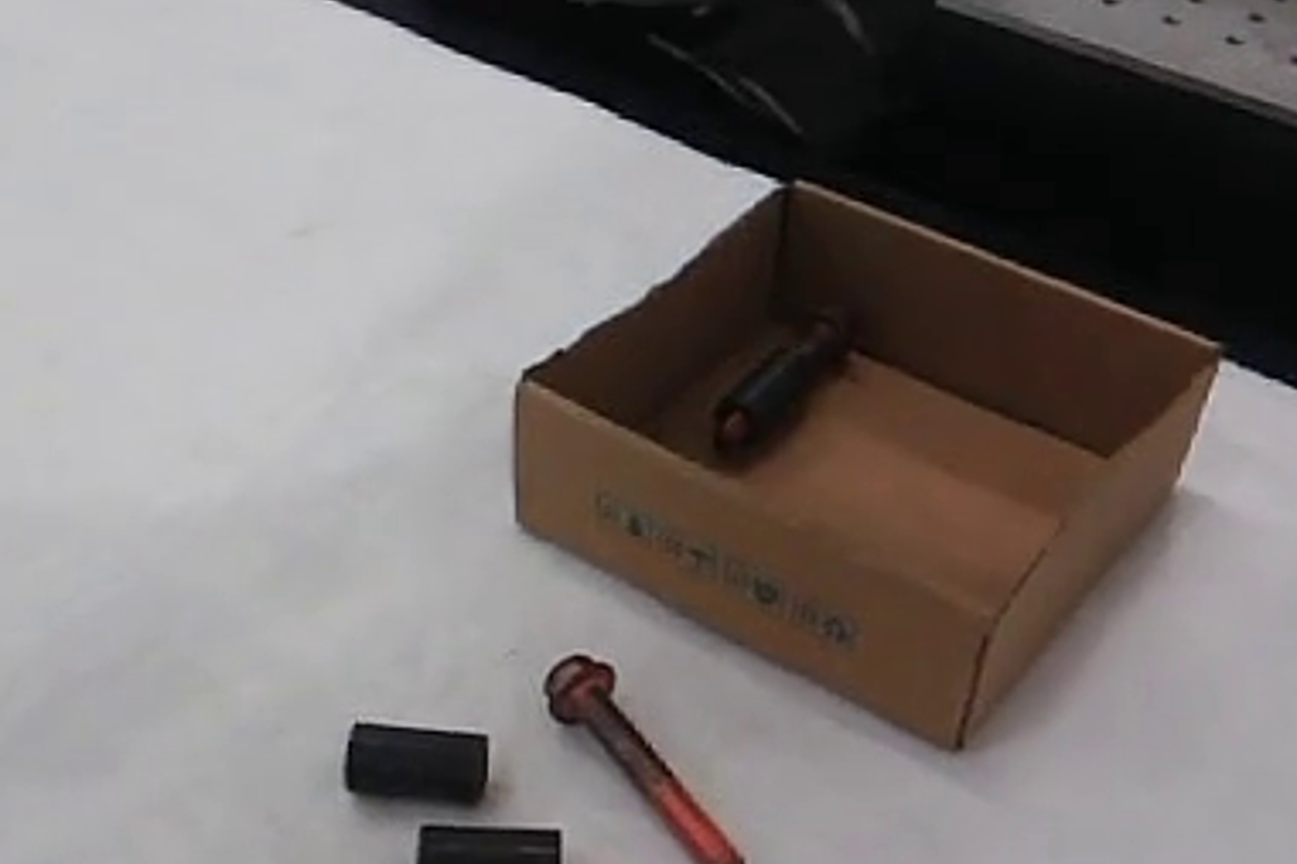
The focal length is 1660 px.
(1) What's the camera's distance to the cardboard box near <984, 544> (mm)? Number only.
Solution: 491
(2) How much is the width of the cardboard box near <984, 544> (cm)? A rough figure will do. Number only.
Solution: 16
